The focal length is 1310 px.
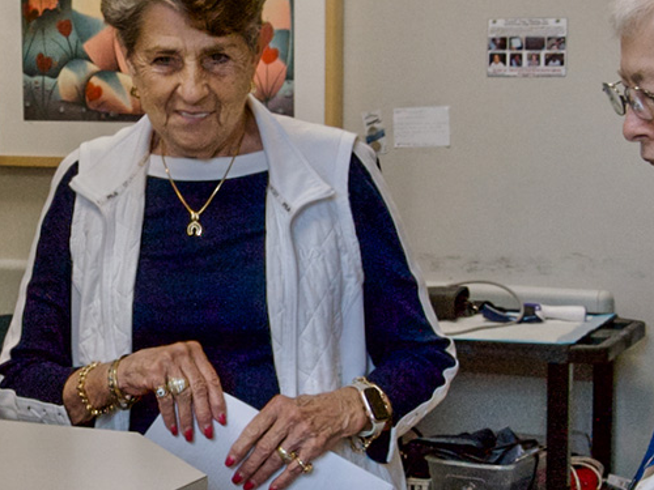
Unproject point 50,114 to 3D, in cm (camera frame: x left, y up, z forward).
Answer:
(82, 39, 383)

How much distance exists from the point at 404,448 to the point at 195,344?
61.9 inches

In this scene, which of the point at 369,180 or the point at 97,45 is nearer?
the point at 369,180

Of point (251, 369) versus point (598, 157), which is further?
point (598, 157)

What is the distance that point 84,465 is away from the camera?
4.96 ft

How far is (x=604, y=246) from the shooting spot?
351cm

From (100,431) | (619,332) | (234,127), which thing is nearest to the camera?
(100,431)

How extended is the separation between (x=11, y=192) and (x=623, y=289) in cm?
181

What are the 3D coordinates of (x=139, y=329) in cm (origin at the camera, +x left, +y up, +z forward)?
(28, -13, 194)

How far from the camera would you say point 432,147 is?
11.8 feet

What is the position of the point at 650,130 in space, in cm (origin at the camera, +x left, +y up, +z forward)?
(-38, 14, 159)

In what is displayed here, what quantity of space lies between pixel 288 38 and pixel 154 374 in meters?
1.95

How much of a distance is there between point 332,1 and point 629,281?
1085 millimetres

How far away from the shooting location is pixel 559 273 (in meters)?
3.55

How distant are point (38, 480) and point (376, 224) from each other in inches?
29.8

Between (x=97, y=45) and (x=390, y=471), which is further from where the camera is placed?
(x=97, y=45)

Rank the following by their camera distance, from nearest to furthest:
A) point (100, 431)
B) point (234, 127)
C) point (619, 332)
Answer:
point (100, 431) < point (234, 127) < point (619, 332)

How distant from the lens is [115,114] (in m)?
3.79

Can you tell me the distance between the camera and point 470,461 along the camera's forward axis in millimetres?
3175

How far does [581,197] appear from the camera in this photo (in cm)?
352

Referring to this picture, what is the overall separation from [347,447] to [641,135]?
65cm

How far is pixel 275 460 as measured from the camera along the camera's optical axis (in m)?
1.83

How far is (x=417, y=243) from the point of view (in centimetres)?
366
